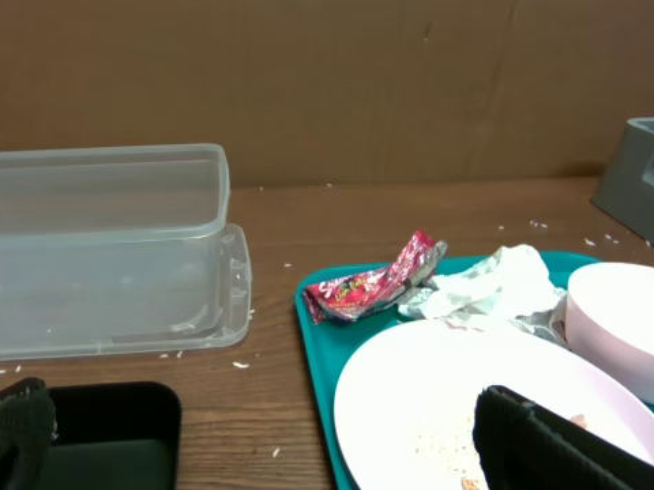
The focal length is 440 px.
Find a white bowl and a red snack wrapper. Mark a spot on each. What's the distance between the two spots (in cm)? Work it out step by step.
White bowl: at (632, 321), depth ≈ 34.9 cm
Red snack wrapper: at (344, 298), depth ≈ 36.5 cm
Offset in the image plane ≈ 22.9 cm
Depth offset = 36.5 - 34.9 = 1.6 cm
Straight-line distance = √(offset in the image plane² + depth offset²) = √(22.9² + 1.6²) = 23.0 cm
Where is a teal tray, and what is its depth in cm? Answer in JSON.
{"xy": [333, 339], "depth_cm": 34.7}
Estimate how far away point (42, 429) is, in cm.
9.1
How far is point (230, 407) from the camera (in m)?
0.296
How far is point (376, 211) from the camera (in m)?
0.548
